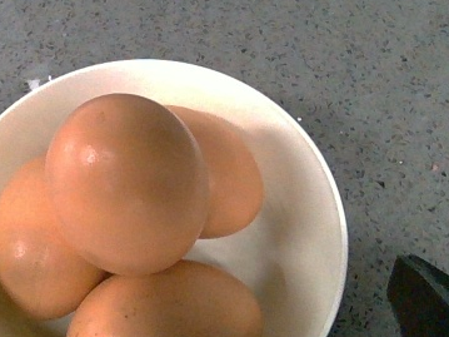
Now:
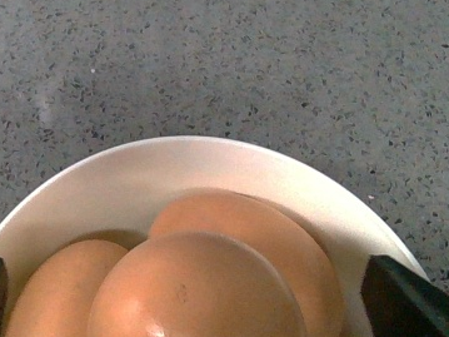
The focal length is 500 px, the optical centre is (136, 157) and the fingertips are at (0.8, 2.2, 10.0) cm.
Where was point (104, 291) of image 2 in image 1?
[52, 142]
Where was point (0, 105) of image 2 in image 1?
out of view
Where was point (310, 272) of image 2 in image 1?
[230, 154]
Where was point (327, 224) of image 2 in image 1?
[249, 126]
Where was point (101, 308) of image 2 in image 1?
[50, 155]
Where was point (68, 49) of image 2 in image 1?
[43, 19]
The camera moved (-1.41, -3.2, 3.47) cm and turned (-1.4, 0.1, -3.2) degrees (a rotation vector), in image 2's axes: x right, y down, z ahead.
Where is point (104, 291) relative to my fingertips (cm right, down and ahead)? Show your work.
In image 1: (52, 142)
Lens distortion: small
Corrected for the turn = (52, 142) rotated by (1.4, -0.1, 3.2) degrees = (52, 125)
Disparity in y = 125 - 291 = -166 px
Pixels from centre = 125 - 157 = -32 px
Depth = (focal length * move down - pixels from centre * move ahead) / disparity = (500 * (-3.2) - (-32) * 3.47) / (-166) = (-1600 - (-111.04)) / (-166) = -1488.96 / (-166) = 9.0 cm
Right of the camera = (x - centre x) * depth / focal length = (104 - 136) * 9.0 / 500 = -0.6 cm
Down from the camera = (y - centre y) * depth / focal length = (291 - 157) * 9.0 / 500 = 2.4 cm
From the fingertips = (right, down, depth) - fingertips = (-0.6, 2.4, 9.0) - (0.8, 2.2, 10.0) = (-1.4, 0.2, -1.0) cm
Would closing now pinch that exact spot? yes
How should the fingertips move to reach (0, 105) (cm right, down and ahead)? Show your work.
In image 1: out of view, so can't triangulate
Depth: about 20.4 cm
Right of the camera = (x - centre x) * depth / focal length = (0 - 136) * 20.4 / 500 = -5.5 cm
Down from the camera = (y - centre y) * depth / focal length = (105 - 157) * 20.4 / 500 = -2.1 cm
From the fingertips = (right, down, depth) - fingertips = (-5.5, -2.1, 20.4) - (0.8, 2.2, 10.0) = (-6.3, -4.3, 10.4) cm
Would closing now pinch that exact spot? no
